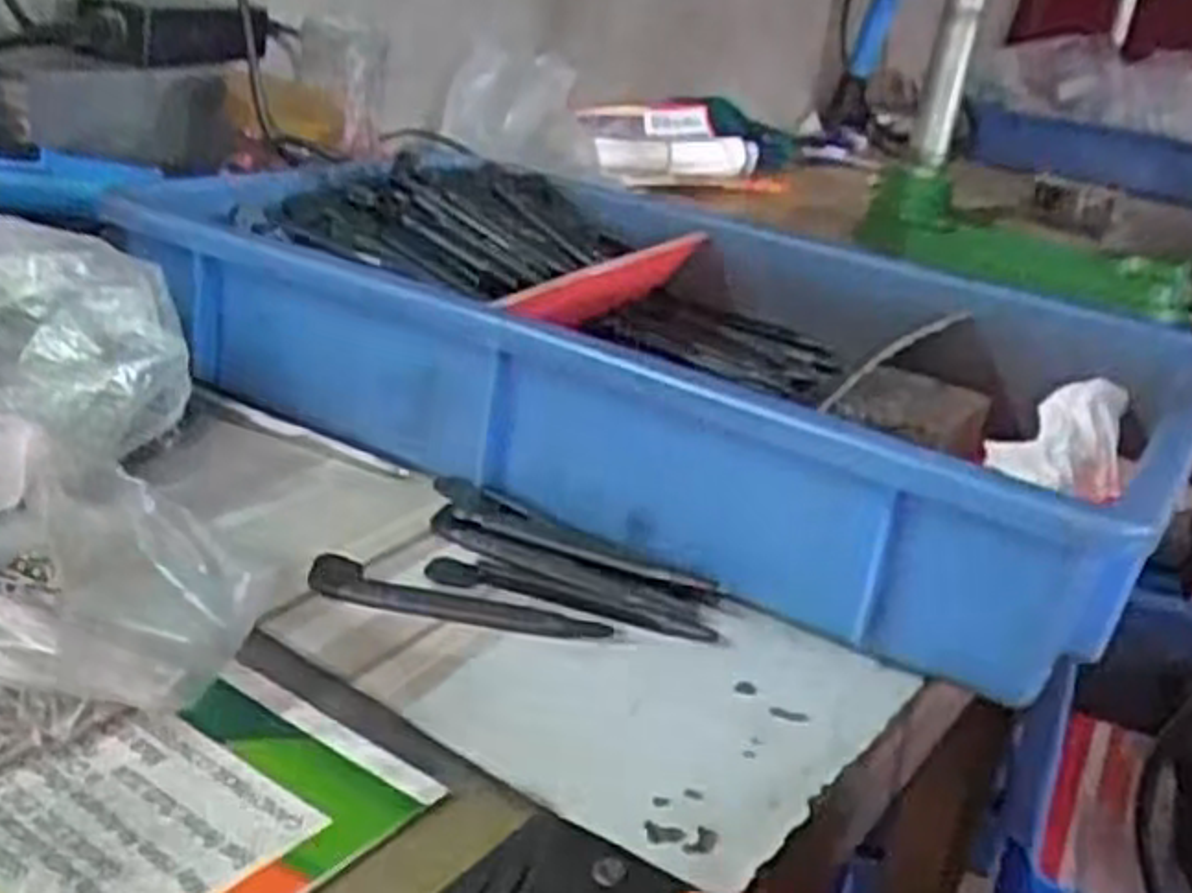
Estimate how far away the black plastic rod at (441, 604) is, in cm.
41.6
